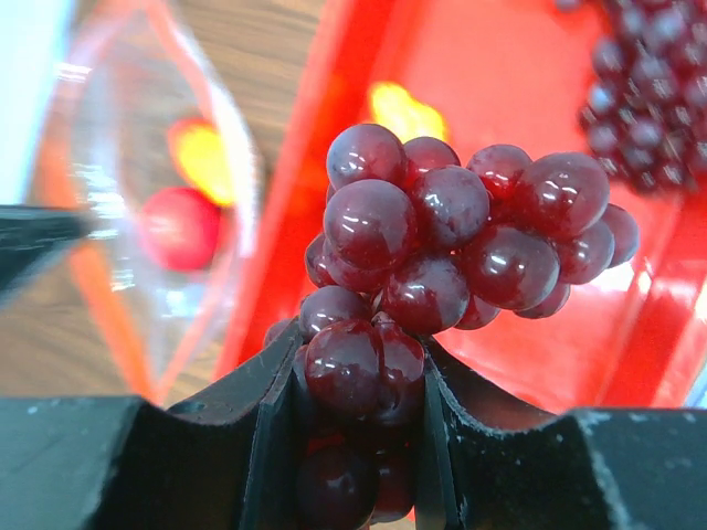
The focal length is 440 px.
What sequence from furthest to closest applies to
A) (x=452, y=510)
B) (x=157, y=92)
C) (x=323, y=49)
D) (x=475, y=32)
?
1. (x=157, y=92)
2. (x=475, y=32)
3. (x=323, y=49)
4. (x=452, y=510)

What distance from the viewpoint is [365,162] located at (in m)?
0.108

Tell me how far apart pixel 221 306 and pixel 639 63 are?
15.39 inches

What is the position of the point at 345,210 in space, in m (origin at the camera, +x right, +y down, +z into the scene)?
(-0.004, -0.013, 0.095)

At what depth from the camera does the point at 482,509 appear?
5.6 centimetres

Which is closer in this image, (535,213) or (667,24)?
(535,213)

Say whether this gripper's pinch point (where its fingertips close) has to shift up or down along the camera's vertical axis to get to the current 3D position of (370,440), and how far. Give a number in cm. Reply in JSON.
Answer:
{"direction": "down", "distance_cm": 2.0}

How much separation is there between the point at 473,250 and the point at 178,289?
409mm

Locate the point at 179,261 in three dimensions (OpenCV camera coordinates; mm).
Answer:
(-164, -10, 389)

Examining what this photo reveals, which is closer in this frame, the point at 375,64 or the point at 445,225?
the point at 445,225

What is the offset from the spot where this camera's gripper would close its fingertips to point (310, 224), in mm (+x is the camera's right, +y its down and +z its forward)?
(-42, -58, 222)

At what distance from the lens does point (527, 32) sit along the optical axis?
338 mm

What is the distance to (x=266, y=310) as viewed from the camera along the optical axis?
1.173ft

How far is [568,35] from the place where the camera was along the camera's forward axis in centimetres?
32.8

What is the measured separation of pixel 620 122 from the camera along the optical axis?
0.279m

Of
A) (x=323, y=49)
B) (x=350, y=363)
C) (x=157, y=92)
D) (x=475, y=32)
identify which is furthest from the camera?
(x=157, y=92)

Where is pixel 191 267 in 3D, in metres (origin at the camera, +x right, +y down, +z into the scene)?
(-0.157, -0.004, 0.399)

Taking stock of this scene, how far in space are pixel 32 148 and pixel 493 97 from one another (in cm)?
54.8

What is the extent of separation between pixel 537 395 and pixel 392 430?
27.8 centimetres

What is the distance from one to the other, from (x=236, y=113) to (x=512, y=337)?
1.094ft

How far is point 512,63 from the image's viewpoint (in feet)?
1.120

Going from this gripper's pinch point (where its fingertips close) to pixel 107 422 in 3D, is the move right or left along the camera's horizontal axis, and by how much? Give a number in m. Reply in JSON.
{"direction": "left", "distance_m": 0.018}

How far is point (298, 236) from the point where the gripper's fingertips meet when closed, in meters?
0.223

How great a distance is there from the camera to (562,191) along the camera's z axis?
98mm

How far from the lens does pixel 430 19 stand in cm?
36.4

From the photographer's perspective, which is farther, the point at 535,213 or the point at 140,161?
the point at 140,161

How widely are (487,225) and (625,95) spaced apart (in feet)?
0.801
